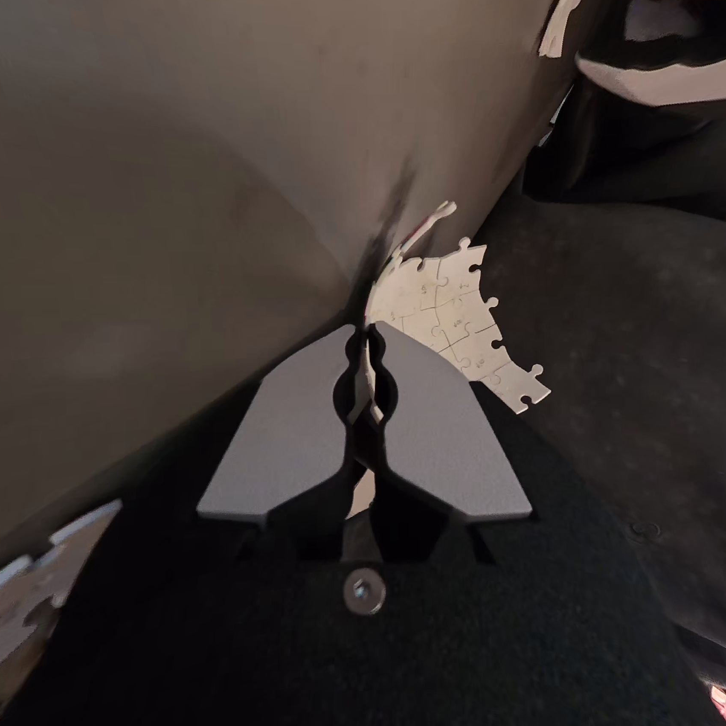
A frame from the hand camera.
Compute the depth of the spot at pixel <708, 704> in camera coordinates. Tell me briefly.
About 4.3 centimeters.

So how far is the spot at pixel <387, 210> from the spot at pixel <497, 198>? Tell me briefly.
That's roughly 23.9 centimeters.

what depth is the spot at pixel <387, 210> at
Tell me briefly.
11.4 centimeters from the camera.

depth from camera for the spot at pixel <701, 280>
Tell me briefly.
I'd estimate 26.9 centimeters.

